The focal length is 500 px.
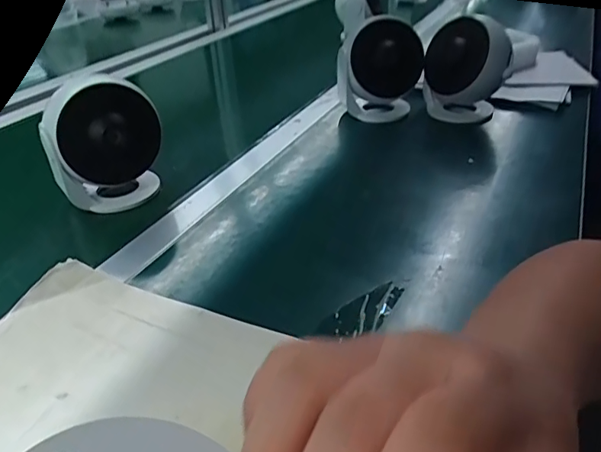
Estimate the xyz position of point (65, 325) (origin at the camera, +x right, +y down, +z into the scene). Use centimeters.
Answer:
(-18.2, 7.7, 38.7)

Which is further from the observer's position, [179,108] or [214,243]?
[179,108]

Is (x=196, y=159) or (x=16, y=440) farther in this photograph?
(x=196, y=159)

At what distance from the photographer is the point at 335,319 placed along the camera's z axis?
0.391m

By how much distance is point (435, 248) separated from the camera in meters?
0.459

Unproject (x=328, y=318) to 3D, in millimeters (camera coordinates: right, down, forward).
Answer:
(22, 73, 395)

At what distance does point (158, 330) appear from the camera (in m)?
0.382

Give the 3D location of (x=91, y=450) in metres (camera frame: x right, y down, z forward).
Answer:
(-0.064, 0.069, 0.153)

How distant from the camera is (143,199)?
0.564 metres

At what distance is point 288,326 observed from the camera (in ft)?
1.250

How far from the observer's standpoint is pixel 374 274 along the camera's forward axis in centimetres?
43.4

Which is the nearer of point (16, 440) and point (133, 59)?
point (16, 440)

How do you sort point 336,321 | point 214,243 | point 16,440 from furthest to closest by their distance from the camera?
point 214,243 > point 336,321 > point 16,440

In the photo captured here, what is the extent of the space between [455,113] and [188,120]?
3.089 feet

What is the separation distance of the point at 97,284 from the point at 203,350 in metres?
0.120

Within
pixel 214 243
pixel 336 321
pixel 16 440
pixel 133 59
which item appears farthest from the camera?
pixel 133 59

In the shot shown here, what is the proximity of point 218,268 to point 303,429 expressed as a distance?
1.102 ft

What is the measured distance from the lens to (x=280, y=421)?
0.123 m

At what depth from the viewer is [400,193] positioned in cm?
54.5

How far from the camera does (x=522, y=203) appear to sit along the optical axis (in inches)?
20.99

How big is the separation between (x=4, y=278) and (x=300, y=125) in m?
0.443

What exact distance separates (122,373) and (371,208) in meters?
0.286

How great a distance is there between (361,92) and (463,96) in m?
0.153
